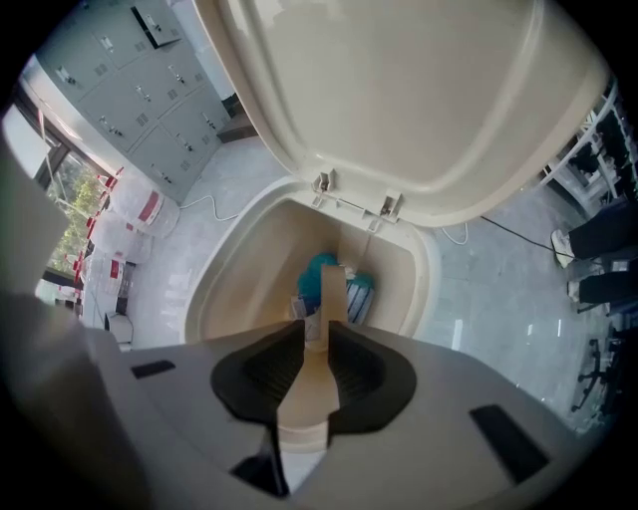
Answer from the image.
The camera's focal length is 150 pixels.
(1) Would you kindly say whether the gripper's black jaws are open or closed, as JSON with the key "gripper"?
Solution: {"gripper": "open"}
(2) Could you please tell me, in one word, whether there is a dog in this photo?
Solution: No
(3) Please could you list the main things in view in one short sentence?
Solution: In view are a beige bin with its lid raised and some items inside, grey lockers, white containers with red tops, a window, a person's legs and the gripper's black jaws.
(4) How far is the point at 417,285 from me, looking through this camera?
Solution: 11.5 cm
(5) Where along the depth axis is the trash bin @ 221,290, counting from the camera?
Solution: 16.2 cm
